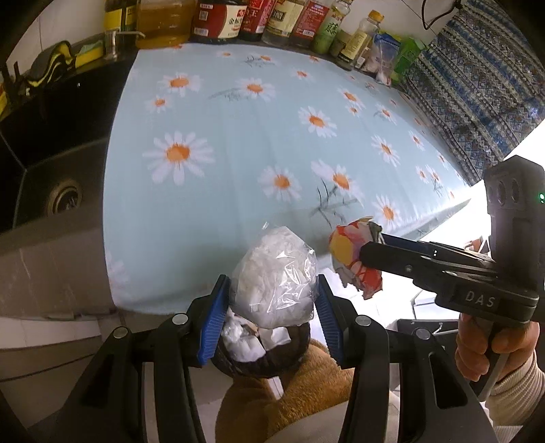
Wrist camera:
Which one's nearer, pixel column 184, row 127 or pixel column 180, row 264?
Pixel column 180, row 264 sits closer.
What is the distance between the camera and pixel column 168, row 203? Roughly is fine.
155 mm or so.
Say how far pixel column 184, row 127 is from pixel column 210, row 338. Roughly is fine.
Best guess: 198 mm.
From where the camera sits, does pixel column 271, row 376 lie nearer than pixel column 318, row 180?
no
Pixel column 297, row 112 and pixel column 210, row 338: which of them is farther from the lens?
It's pixel column 297, row 112.
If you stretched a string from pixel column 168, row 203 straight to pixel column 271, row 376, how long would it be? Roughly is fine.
Around 453 mm.
